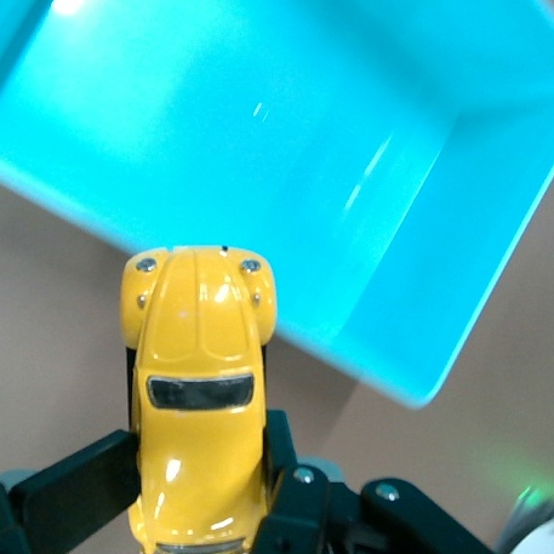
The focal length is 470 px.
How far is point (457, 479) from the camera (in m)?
0.46
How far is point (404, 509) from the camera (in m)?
0.10
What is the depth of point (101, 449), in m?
0.13
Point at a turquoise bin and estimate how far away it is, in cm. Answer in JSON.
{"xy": [205, 129], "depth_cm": 32.1}
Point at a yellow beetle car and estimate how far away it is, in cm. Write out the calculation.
Location: (196, 384)
Endpoints: (130, 400), (264, 400)
Span in the image = 264 - 130 = 134 px
Physical span: about 3.8 cm
Depth = focal length * physical span / span in the image = 470 * 3.8 / 134 = 13.3 cm
